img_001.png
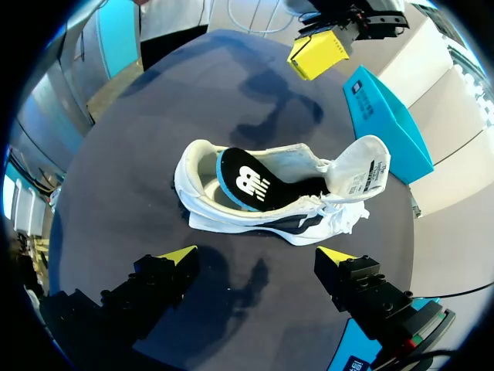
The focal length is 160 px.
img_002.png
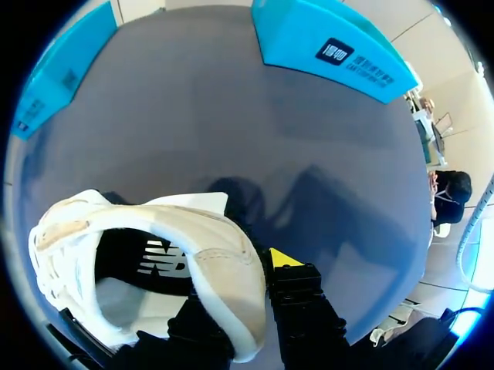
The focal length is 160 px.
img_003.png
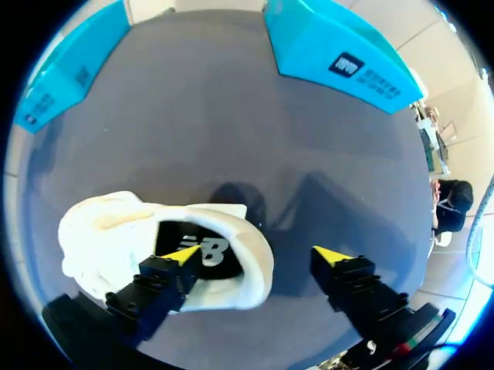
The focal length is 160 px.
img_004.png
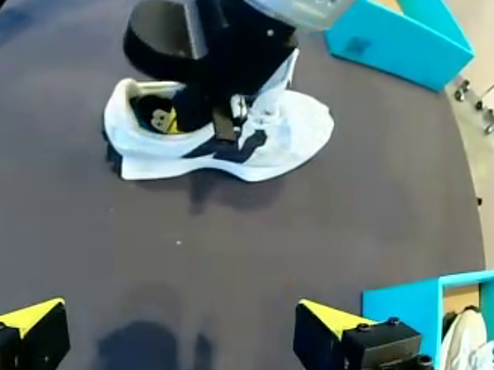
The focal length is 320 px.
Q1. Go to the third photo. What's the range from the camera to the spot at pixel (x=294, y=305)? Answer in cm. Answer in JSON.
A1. {"value_cm": 20.2}

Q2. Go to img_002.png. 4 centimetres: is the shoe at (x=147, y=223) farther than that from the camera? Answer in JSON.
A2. {"value": true}

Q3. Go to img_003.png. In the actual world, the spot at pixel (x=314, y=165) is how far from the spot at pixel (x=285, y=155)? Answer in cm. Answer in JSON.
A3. {"value_cm": 4.7}

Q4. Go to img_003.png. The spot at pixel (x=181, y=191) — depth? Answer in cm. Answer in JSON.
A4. {"value_cm": 18.4}

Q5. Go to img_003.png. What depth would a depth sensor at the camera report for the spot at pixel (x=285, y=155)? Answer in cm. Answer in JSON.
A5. {"value_cm": 22.0}

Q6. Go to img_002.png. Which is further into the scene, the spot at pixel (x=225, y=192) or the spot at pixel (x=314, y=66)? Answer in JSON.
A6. {"value": "spot at pixel (x=314, y=66)"}

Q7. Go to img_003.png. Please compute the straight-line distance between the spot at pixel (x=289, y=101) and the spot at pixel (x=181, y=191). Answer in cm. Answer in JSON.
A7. {"value_cm": 20.9}

